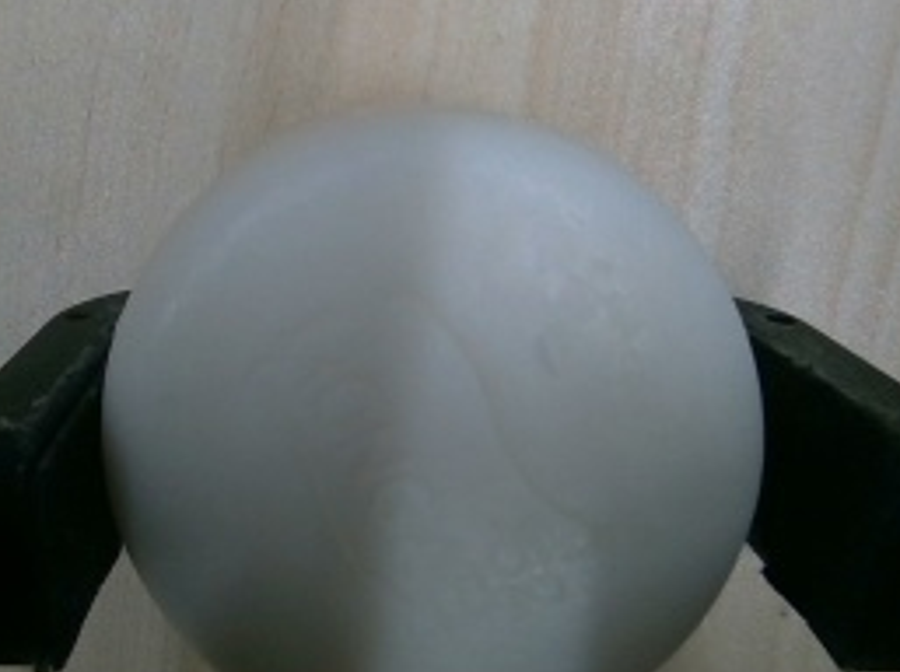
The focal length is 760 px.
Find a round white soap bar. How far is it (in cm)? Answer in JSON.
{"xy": [435, 411], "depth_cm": 6.5}
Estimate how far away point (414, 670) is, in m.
0.07
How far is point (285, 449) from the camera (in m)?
0.07
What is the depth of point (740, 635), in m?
0.11
